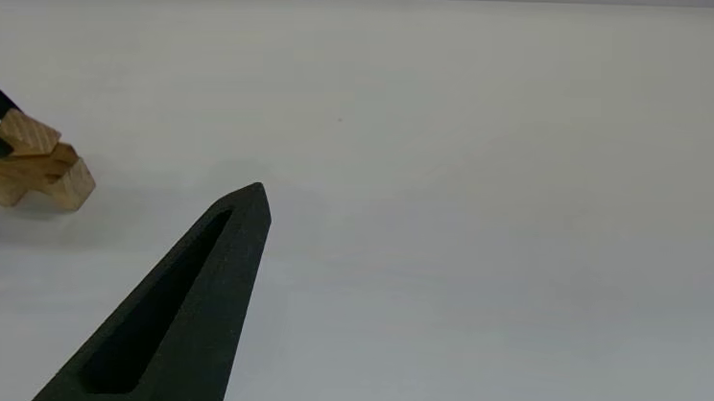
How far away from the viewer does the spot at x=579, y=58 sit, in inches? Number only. 22.6
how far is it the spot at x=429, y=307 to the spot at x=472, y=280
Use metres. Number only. 0.034
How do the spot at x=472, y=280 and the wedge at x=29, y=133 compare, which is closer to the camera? spot at x=472, y=280
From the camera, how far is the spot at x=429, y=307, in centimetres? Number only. 36.6
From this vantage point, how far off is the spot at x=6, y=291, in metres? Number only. 0.414
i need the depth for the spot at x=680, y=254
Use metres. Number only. 0.375
